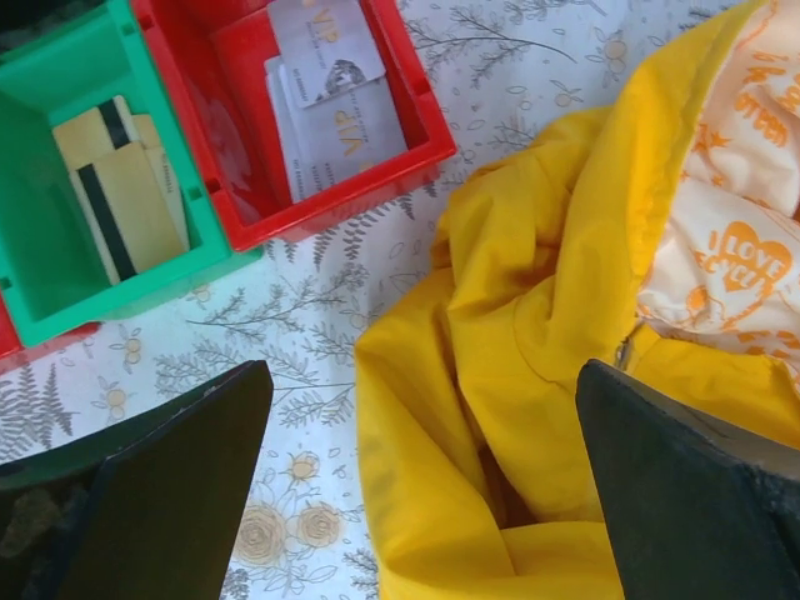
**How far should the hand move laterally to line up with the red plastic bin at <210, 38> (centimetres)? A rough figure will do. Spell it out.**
Left by thirteen centimetres

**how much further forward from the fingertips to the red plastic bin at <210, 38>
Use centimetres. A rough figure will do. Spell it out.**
Twenty-seven centimetres

